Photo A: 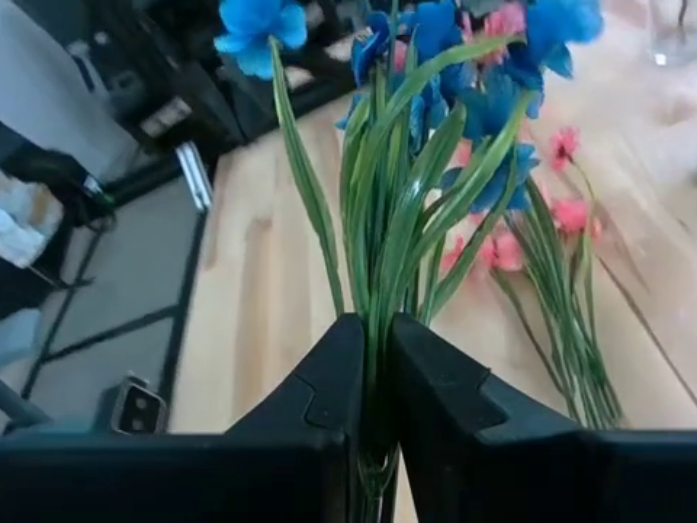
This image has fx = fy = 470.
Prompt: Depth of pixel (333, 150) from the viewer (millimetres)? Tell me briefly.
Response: Roughly 565 mm from the viewpoint.

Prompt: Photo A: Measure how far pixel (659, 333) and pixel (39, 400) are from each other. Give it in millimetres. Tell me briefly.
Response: About 2320 mm apart.

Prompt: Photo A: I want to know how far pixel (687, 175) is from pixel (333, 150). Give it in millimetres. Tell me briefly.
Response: Just about 353 mm.

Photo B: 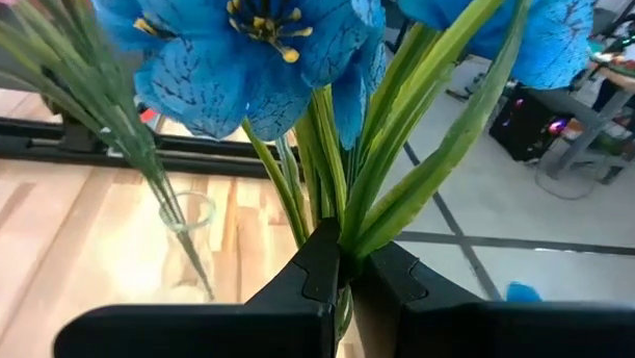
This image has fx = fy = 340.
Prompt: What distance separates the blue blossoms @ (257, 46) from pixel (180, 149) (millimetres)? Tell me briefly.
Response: Around 520 mm, point to point.

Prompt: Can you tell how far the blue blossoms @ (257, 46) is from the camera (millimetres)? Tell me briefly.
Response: The camera is 71 mm from the blue blossoms @ (257, 46).

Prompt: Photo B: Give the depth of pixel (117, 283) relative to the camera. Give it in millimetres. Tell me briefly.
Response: Close to 368 mm.

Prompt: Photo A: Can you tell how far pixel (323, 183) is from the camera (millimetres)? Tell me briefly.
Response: Estimated at 529 mm.

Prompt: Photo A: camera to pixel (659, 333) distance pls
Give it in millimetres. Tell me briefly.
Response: The depth is 277 mm.

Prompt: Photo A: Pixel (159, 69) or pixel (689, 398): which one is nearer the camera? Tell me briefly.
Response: Pixel (689, 398).

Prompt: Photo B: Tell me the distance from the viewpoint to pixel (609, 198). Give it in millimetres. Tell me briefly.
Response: The depth is 2583 mm.

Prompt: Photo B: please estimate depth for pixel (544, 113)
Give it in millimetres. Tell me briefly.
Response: Roughly 2522 mm.

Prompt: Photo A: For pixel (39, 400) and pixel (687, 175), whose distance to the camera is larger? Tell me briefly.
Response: Pixel (39, 400) is the more distant one.

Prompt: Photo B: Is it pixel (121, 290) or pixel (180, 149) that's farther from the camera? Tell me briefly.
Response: Pixel (180, 149) is the more distant one.

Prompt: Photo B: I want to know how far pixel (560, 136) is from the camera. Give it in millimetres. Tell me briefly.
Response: Close to 2616 mm.

